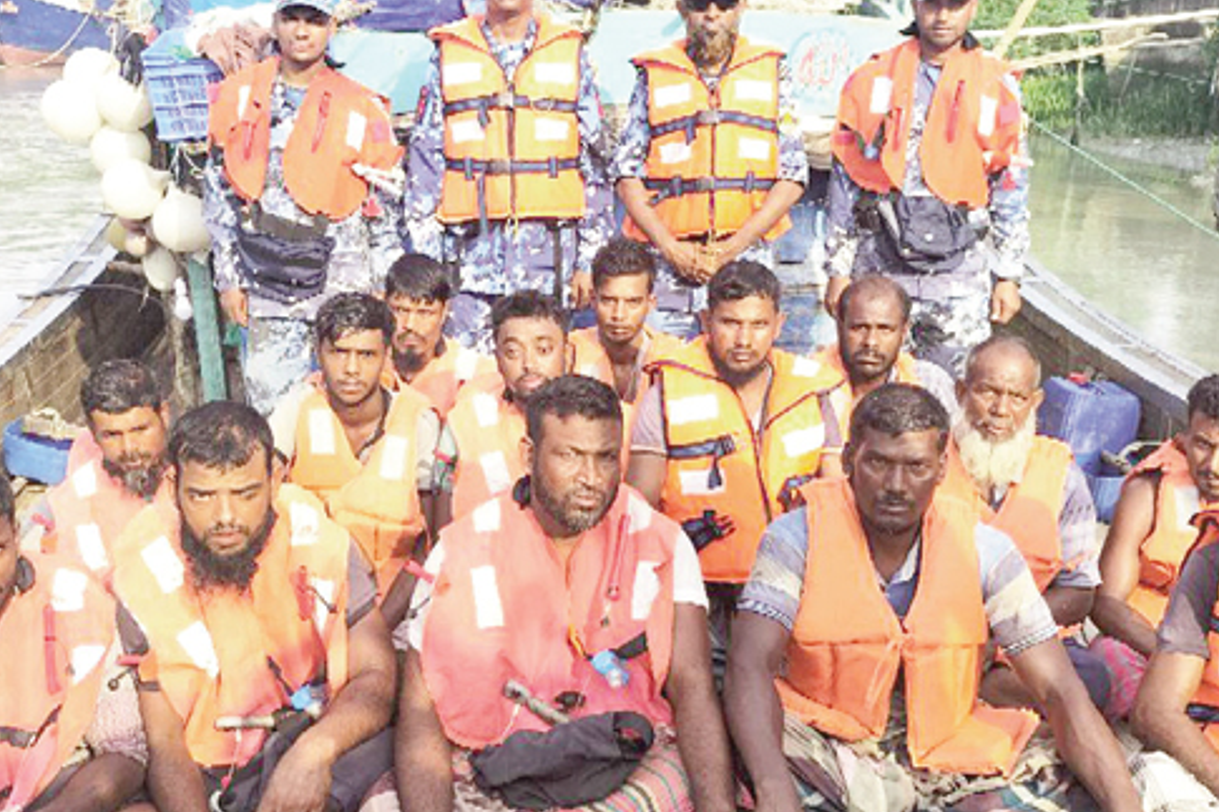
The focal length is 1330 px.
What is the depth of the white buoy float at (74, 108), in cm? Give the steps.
Opposite edges: (70, 80), (71, 142)
Actual span ≈ 26.5 cm
Apparent span = sqrt((71 - 70)^2 + (142 - 80)^2) = 62 px
Depth = focal length * actual span / apparent span = 1330 * 26.5 / 62 = 568.5 cm
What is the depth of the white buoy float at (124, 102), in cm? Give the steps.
Opposite edges: (117, 72), (117, 130)
Actual span ≈ 24.4 cm
Apparent span = 130 - 72 = 58 px
Depth = focal length * actual span / apparent span = 1330 * 24.4 / 58 = 559.5 cm
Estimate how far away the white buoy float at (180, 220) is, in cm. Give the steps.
Opposite edges: (176, 186), (176, 253)
Actual span ≈ 28.3 cm
Apparent span = 253 - 186 = 67 px
Depth = focal length * actual span / apparent span = 1330 * 28.3 / 67 = 561.8 cm
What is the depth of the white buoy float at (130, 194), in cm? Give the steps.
Opposite edges: (101, 175), (159, 204)
Actual span ≈ 27.3 cm
Apparent span = sqrt((159 - 101)^2 + (204 - 175)^2) = 65 px
Depth = focal length * actual span / apparent span = 1330 * 27.3 / 65 = 558.6 cm
